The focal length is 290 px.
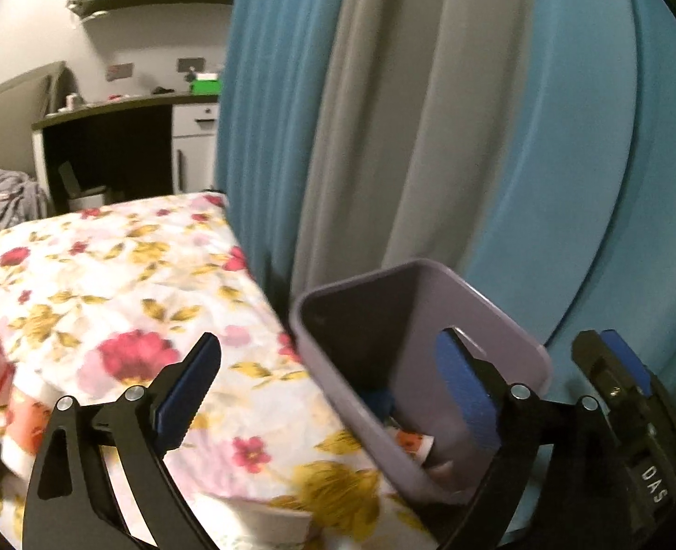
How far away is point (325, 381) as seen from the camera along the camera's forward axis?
223 millimetres

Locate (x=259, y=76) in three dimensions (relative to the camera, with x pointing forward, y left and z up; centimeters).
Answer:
(58.0, 19.9, 51.0)

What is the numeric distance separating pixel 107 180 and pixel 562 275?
1768 millimetres

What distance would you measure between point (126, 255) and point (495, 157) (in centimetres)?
49.2

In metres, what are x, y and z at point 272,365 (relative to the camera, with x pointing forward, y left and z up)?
(0.244, 0.059, -0.082)

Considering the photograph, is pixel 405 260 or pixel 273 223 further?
pixel 273 223

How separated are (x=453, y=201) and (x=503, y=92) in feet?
0.50

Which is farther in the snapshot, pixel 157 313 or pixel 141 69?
pixel 141 69

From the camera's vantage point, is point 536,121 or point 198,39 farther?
point 198,39

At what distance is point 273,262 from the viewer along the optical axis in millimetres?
614

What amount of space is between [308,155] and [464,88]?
28.1cm

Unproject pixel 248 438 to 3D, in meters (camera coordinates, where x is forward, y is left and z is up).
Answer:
(0.183, 0.067, -0.126)

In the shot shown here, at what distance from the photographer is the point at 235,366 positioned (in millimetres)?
233

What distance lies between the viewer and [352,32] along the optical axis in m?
0.26

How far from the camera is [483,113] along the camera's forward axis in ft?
0.83

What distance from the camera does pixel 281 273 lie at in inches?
24.06

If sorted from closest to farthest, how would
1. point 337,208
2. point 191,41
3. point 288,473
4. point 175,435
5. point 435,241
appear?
point 175,435 → point 288,473 → point 435,241 → point 337,208 → point 191,41

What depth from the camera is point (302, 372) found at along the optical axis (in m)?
0.24

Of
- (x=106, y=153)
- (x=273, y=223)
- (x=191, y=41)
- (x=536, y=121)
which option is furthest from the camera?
(x=191, y=41)

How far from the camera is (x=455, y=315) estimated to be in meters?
0.36

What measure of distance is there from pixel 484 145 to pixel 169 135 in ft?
4.12

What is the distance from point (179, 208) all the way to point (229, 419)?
389 millimetres

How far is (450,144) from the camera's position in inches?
11.23
